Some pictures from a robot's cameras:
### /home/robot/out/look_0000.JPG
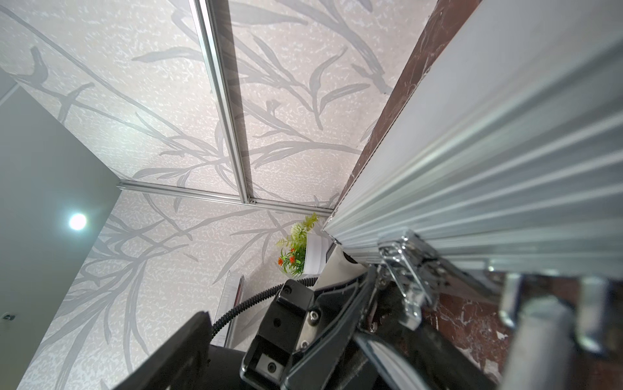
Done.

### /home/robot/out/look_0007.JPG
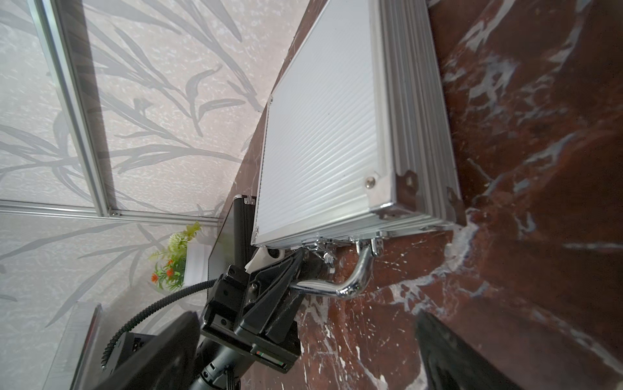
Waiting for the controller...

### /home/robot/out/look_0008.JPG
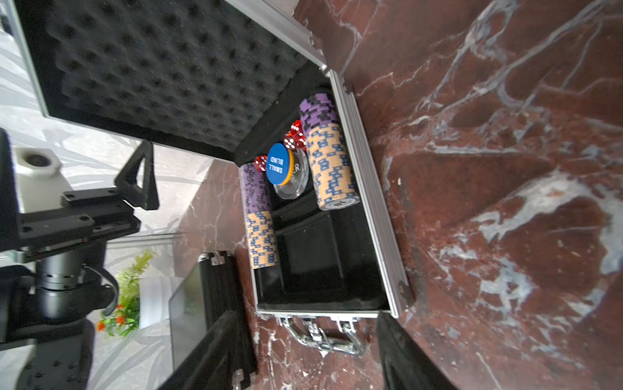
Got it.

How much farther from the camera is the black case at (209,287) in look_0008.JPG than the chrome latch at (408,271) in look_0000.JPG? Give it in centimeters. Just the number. 27.6
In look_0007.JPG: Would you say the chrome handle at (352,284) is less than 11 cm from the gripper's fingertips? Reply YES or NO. YES
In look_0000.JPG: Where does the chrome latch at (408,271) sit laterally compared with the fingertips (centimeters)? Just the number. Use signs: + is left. -4.3
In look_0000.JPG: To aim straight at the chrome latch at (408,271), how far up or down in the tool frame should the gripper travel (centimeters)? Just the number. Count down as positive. -2.0
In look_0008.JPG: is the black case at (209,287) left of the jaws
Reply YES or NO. YES
